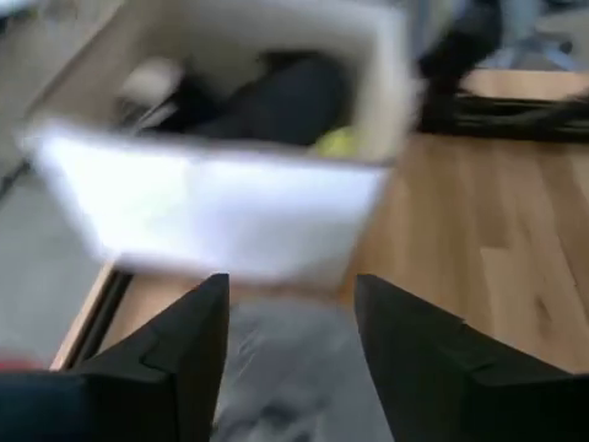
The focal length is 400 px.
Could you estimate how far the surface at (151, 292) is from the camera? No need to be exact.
45 cm
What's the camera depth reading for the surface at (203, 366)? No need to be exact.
7 cm
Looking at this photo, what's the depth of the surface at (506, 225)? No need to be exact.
50 cm
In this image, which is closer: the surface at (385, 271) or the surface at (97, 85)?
the surface at (97, 85)
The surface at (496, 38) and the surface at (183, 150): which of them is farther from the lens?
the surface at (496, 38)
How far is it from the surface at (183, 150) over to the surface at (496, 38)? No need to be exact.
41 cm
